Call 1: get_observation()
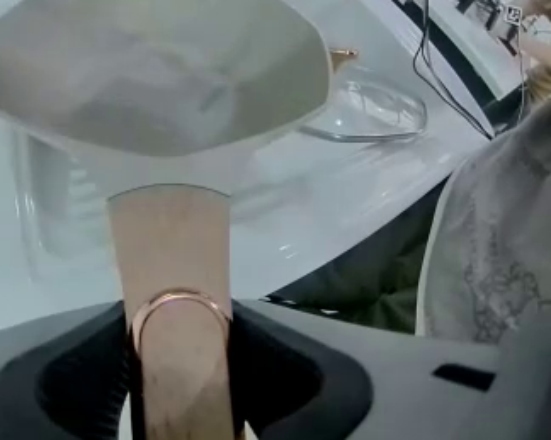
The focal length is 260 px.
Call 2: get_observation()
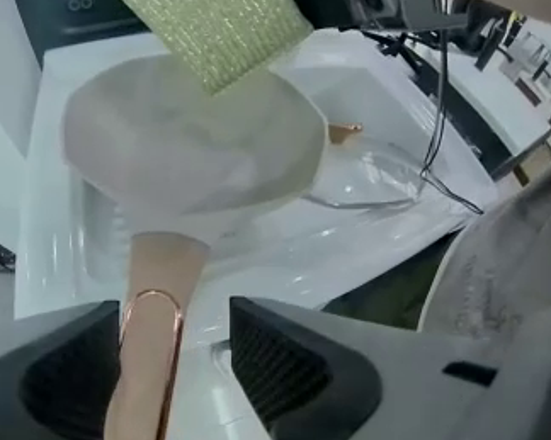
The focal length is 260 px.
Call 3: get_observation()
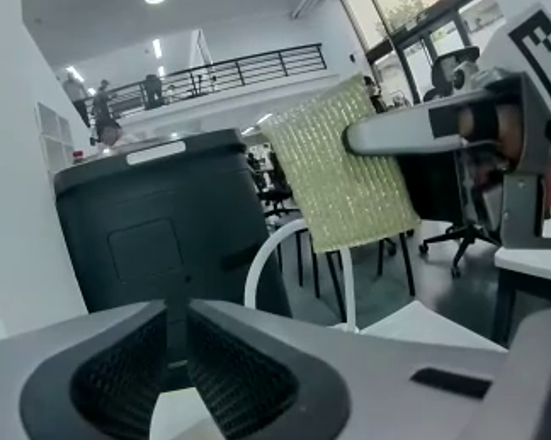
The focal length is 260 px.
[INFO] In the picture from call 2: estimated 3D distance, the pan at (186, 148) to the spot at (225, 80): 21.1 cm
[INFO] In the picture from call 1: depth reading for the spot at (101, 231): 16.2 cm
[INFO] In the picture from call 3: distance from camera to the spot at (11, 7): 21.7 cm
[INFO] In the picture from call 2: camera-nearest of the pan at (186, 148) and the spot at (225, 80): the spot at (225, 80)
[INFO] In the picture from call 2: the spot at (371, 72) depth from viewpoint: 50.8 cm
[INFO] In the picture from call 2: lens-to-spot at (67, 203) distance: 20.8 cm
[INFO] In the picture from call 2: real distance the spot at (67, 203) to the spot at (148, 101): 19.8 cm
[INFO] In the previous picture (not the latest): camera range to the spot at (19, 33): 20.1 cm
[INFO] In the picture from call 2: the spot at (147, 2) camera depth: 10.1 cm
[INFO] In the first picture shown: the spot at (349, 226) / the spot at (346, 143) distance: 10.0 cm
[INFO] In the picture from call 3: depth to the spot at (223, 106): 527.2 cm
